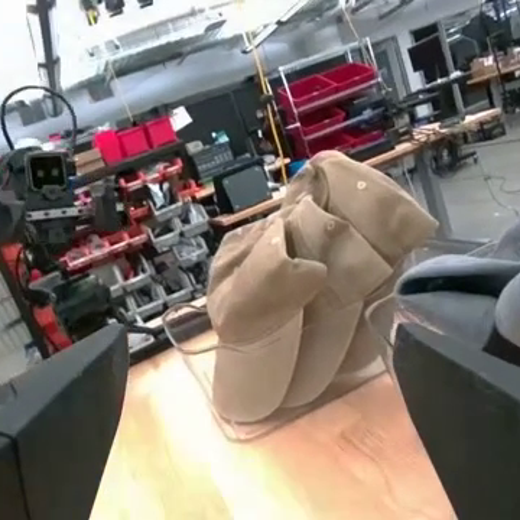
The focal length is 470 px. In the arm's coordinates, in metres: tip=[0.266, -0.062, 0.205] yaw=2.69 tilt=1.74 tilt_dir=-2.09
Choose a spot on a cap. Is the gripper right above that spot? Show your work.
Cap: at (360, 195)
Spot straight below the gripper: below the picture
Error right in the picture ≈ 0.126 m
Error up in the picture ≈ 0.336 m
Picture right, in the arm's axes = (cos(yaw), sin(yaw)) = (cos(2.69), sin(2.69)) = (-0.900, 0.436)
Picture up, in the arm's axes = (-sin(yaw), cos(yaw)) = (-0.436, -0.900)
Move = error right × picture right + error up × picture up = 0.126 × (-0.900, 0.436) + 0.336 × (-0.436, -0.900) = (-0.260, -0.247) m
Goal = tip + move = (0.266, -0.062) + (-0.260, -0.247) = (0.006, -0.309) m
Length of the move = √((-0.260)² + (-0.247)²) = 0.359 m
Lined up (within 0.02 m)? 0.359 ≥ 0.02, so no
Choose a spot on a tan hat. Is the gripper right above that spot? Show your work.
Tan hat: at (270, 282)
Spot straight below the gripper: below the picture
Error right in the picture ≈ 0.019 m
Error up in the picture ≈ 0.291 m
Picture right, in the arm's axes = (cos(yaw), sin(yaw)) = (cos(2.69), sin(2.69)) = (-0.900, 0.436)
Picture up, in the arm's axes = (-sin(yaw), cos(yaw)) = (-0.436, -0.900)
Move = error right × picture right + error up × picture up = 0.019 × (-0.900, 0.436) + 0.291 × (-0.436, -0.900) = (-0.144, -0.254) m
Goal = tip + move = (0.266, -0.062) + (-0.144, -0.254) = (0.122, -0.316) m
Length of the move = √((-0.144)² + (-0.254)²) = 0.292 m
Lined up (within 0.02 m)? 0.292 ≥ 0.02, so no
